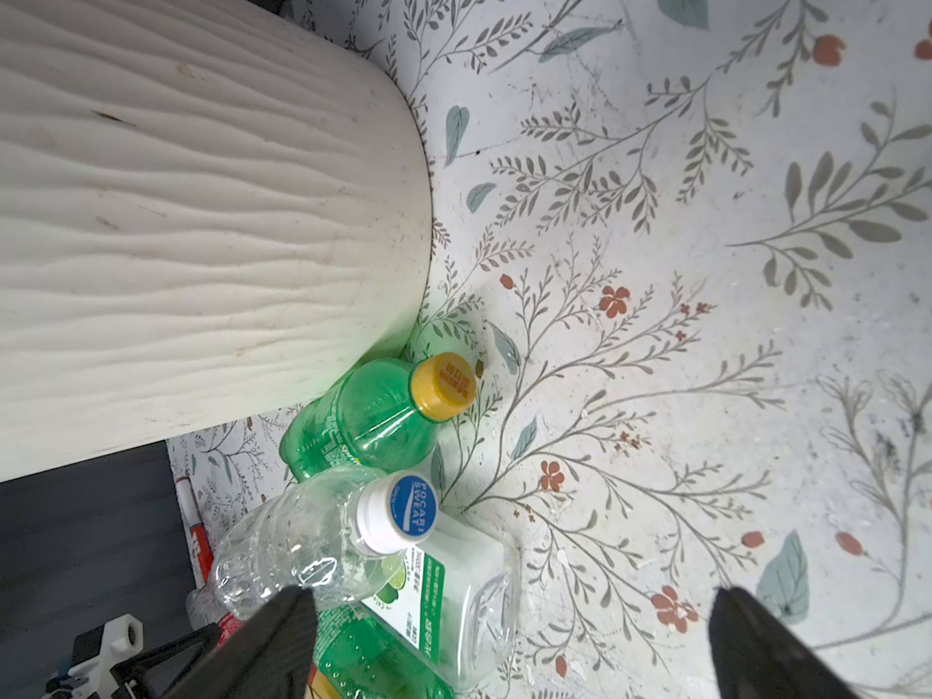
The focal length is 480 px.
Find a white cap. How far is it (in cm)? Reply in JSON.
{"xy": [398, 503], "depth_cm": 20.6}
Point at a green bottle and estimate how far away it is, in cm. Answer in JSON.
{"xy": [375, 423], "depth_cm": 25.3}
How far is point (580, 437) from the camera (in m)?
0.230
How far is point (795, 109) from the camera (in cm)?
16.1
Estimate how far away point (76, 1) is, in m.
0.164
